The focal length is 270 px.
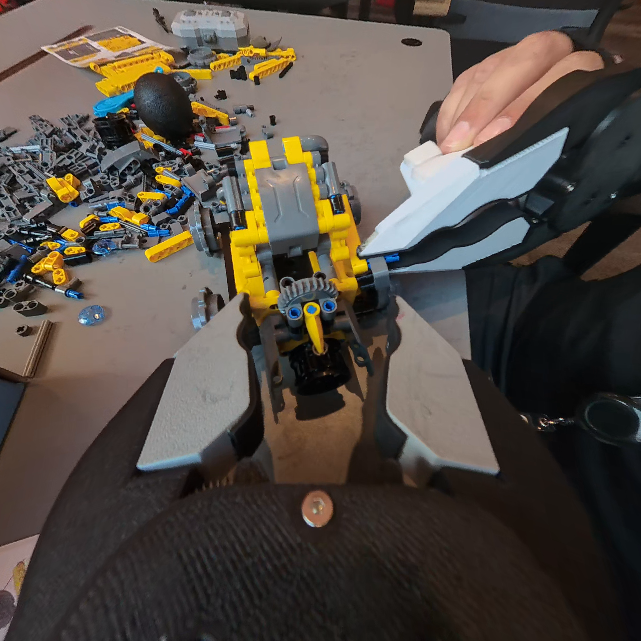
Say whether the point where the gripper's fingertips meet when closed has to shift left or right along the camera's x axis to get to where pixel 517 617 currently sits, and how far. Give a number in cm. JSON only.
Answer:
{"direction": "right", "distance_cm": 2.8}

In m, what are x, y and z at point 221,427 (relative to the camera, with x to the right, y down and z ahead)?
(-0.025, 0.027, 0.068)

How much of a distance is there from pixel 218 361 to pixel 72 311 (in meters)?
0.18

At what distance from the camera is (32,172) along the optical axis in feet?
0.82

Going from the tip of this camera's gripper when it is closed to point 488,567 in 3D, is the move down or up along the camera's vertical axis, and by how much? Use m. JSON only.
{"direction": "down", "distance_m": 0.054}

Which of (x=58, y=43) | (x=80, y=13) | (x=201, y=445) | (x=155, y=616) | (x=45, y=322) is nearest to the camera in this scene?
(x=155, y=616)

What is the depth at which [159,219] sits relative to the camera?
22.8cm

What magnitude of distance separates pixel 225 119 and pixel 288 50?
0.20 metres

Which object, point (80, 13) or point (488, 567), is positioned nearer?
point (488, 567)

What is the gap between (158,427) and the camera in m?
0.07

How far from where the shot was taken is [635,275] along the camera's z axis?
0.730 ft

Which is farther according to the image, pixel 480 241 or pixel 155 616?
pixel 480 241

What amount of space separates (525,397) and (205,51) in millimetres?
587

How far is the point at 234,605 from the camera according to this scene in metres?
0.04

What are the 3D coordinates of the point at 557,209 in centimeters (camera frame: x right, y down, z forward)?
(13.2, -6.2, 15.0)

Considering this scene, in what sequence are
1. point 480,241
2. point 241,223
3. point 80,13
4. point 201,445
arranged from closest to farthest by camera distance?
point 201,445 < point 241,223 < point 480,241 < point 80,13

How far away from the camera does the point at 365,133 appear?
31.2 cm

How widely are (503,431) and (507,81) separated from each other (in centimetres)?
17.1

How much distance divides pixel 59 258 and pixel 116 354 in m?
0.10

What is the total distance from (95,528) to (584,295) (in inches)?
14.44

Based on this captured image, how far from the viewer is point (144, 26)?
0.45 m

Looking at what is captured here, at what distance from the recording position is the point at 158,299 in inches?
7.80

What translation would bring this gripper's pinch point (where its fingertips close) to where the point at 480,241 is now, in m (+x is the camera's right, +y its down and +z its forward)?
(0.093, -0.031, 0.004)

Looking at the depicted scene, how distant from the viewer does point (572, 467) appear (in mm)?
190

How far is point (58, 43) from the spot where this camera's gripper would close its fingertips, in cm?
63.3

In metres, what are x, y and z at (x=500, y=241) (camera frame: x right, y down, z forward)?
(0.109, -0.048, 0.163)
